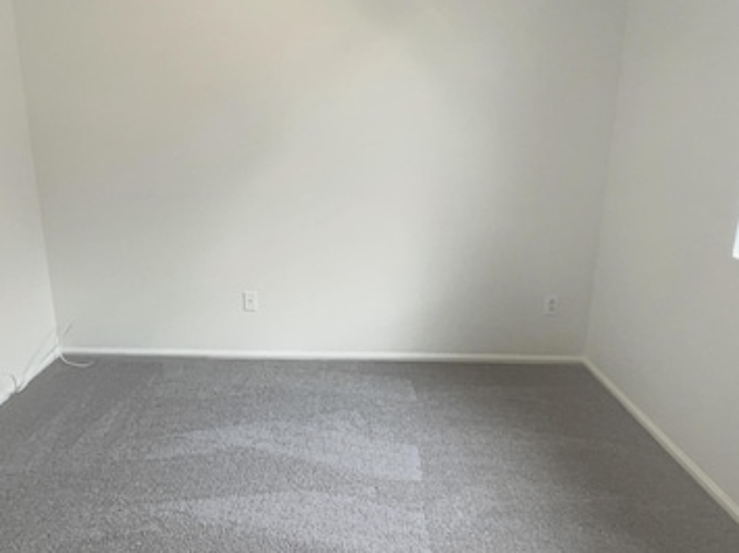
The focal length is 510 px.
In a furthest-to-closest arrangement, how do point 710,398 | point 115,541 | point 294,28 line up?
1. point 294,28
2. point 710,398
3. point 115,541

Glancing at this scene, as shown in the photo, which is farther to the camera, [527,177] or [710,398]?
[527,177]

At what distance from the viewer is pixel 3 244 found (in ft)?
7.77

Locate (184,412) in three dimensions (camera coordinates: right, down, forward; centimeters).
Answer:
(-92, 66, 239)

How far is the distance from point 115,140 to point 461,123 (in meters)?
1.86

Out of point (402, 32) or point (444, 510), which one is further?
point (402, 32)

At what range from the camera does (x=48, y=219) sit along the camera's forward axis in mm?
2680

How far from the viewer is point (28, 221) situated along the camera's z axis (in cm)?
256

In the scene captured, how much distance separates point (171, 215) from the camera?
2.73 m

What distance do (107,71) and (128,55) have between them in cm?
15

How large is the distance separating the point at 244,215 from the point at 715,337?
2.20 m

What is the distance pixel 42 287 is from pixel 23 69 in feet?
3.91

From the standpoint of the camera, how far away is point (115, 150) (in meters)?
2.60

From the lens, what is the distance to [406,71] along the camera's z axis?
8.59 ft

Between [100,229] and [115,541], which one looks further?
[100,229]

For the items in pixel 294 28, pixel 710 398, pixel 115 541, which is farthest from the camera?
pixel 294 28

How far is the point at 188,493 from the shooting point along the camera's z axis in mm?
1875

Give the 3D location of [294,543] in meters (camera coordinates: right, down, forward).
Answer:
(-0.27, 0.89, 1.69)

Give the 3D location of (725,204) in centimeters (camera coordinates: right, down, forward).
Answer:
(130, -27, 204)

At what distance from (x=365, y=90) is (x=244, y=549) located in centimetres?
215

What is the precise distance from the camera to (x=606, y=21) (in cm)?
262

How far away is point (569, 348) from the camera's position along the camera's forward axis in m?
3.11

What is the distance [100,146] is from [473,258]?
215 cm
